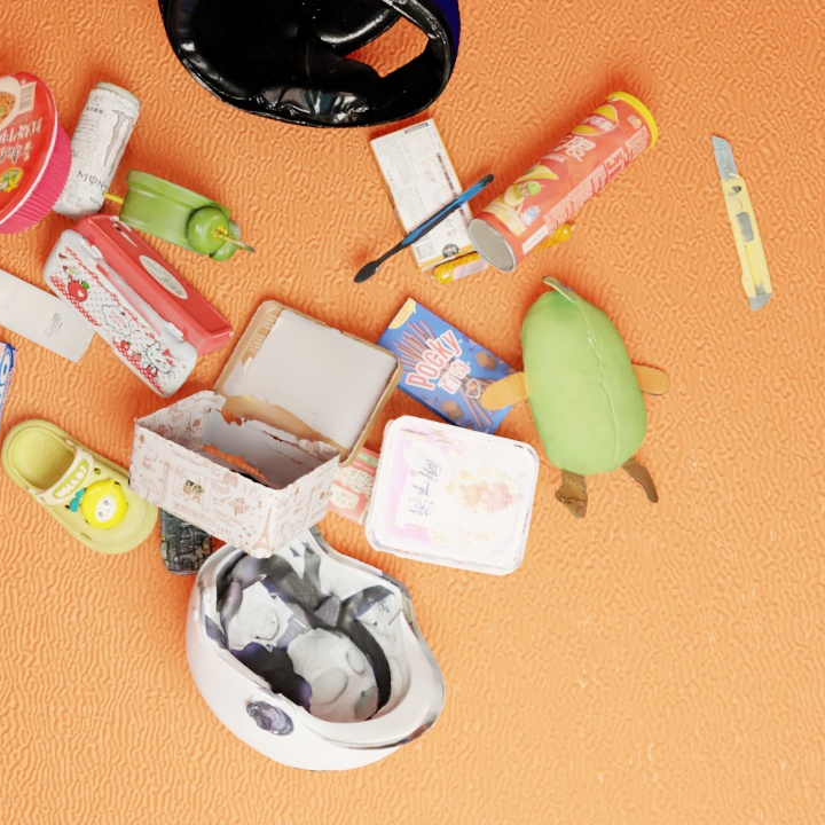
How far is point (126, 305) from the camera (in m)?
1.08
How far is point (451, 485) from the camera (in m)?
1.03
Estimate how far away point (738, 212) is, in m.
1.11
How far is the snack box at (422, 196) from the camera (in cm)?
114.3
